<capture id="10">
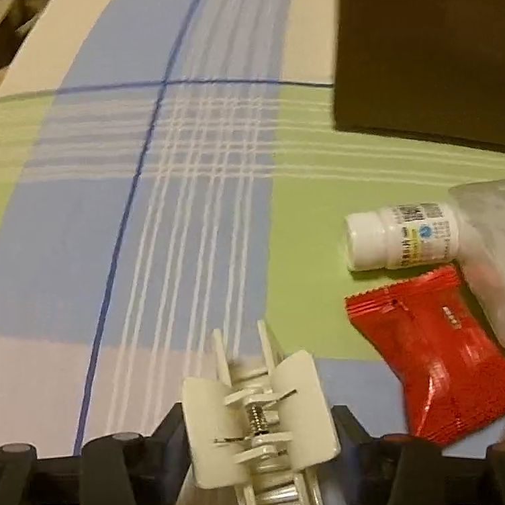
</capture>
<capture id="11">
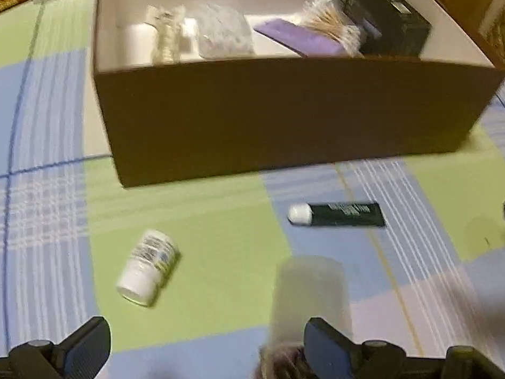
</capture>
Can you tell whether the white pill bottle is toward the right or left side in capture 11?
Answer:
left
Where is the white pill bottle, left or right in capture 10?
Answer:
right
